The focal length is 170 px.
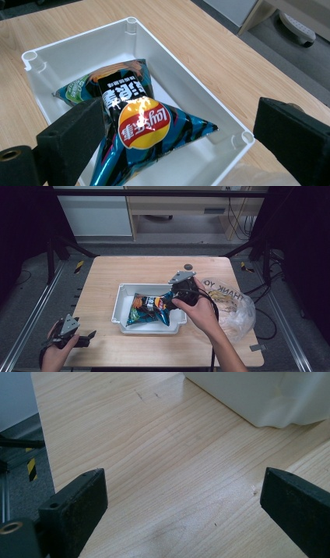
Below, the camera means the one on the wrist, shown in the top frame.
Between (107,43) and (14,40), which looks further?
(14,40)

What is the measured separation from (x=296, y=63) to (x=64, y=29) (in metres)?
1.619

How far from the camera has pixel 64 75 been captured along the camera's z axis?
11.83 inches

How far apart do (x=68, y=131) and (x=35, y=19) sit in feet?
1.480

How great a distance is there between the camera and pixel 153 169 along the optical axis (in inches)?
10.22

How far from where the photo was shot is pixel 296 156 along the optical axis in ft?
0.227

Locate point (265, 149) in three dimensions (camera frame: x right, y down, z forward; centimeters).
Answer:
(18.3, 10.5, 30.6)

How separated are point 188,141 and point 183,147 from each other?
0.256ft

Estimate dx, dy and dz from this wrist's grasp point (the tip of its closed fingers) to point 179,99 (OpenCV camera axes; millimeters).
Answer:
(19, 6, 206)

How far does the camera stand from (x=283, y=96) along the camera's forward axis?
380mm

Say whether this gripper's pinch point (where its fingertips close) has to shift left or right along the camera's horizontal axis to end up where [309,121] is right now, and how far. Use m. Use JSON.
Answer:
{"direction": "right", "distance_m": 0.049}

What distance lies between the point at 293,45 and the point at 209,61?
5.007 ft

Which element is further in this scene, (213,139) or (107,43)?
(107,43)

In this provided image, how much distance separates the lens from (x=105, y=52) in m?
0.328

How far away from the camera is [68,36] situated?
371mm

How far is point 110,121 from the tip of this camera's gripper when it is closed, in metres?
0.099

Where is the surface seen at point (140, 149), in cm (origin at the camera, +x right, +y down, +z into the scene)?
(-2.6, 6.0, 18.0)

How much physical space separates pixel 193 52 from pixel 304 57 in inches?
59.34

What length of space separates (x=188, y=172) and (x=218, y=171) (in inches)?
2.58

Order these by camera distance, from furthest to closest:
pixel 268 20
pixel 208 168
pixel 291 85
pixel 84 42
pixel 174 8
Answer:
pixel 268 20 → pixel 174 8 → pixel 291 85 → pixel 84 42 → pixel 208 168

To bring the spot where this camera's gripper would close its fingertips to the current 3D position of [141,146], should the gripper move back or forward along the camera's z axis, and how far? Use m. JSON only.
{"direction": "forward", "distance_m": 0.068}

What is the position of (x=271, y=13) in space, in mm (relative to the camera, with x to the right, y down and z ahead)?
(1014, -760, 1586)

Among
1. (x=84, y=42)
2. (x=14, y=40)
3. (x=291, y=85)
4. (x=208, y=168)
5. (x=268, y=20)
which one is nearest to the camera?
(x=208, y=168)

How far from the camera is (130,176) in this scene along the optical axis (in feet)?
0.617

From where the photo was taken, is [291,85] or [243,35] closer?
[291,85]

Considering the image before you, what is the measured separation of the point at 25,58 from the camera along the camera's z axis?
237 millimetres

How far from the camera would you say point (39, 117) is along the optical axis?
0.894 feet
